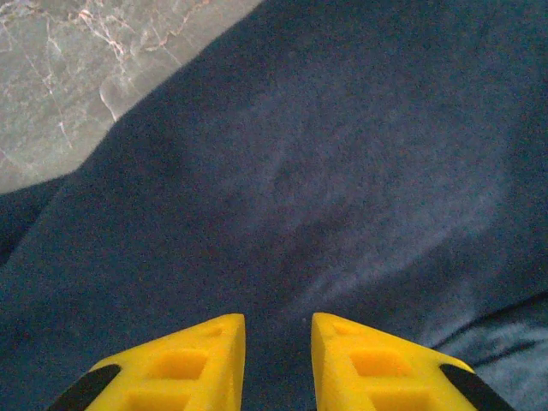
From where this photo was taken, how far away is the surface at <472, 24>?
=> 4.1 inches
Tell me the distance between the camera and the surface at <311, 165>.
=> 4.5 inches
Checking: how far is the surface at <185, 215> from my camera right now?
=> 4.6 inches
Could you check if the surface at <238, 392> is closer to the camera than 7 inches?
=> yes
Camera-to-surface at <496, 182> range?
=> 4.5 inches
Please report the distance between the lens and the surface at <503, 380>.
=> 5.0 inches
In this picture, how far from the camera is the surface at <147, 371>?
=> 2.5 inches
